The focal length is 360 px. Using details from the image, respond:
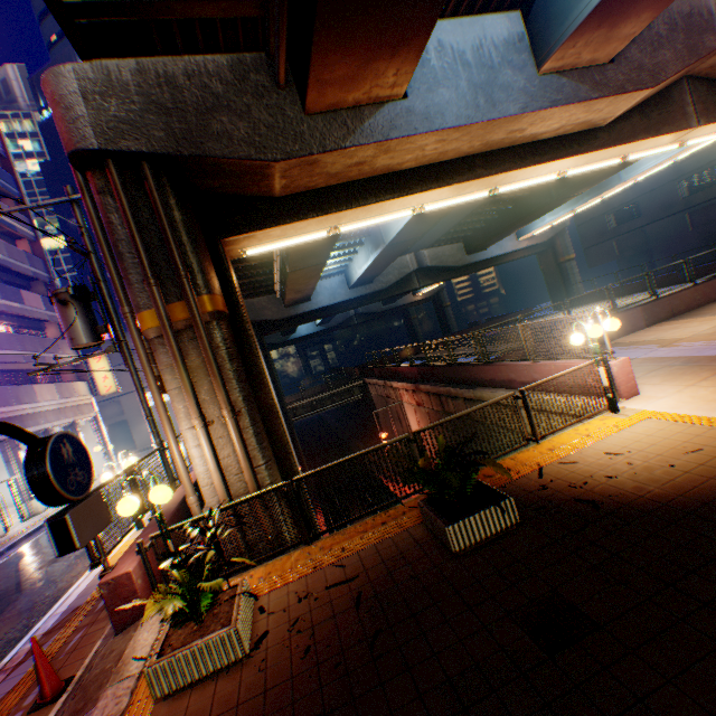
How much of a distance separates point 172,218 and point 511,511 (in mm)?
7592

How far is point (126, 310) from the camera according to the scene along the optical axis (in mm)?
7004

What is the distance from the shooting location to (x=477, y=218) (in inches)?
1033

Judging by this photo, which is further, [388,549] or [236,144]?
[236,144]

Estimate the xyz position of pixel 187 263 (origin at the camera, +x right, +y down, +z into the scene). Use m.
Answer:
(-3.23, -1.79, 6.78)

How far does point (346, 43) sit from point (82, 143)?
466 centimetres

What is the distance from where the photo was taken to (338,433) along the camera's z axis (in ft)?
140

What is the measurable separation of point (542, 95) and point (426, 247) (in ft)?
76.6

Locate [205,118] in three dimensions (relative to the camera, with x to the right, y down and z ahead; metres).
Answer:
(-2.74, -4.31, 6.43)

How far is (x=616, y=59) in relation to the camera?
848 cm

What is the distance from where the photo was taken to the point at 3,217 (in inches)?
918

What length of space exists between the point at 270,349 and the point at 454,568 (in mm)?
52362

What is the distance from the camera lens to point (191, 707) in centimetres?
382

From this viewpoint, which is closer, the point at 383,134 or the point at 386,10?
the point at 386,10

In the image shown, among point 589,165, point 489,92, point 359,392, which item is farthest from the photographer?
point 359,392

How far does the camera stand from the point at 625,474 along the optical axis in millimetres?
5422

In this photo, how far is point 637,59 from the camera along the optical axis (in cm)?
862

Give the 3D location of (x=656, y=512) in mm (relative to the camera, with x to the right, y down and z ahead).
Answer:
(3705, 1926, 4449)

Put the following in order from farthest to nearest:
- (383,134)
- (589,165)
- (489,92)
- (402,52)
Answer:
(589,165) > (489,92) > (383,134) > (402,52)

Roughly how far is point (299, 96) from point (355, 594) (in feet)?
27.8

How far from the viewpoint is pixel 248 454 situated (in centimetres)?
671

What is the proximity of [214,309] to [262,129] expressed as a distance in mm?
3462
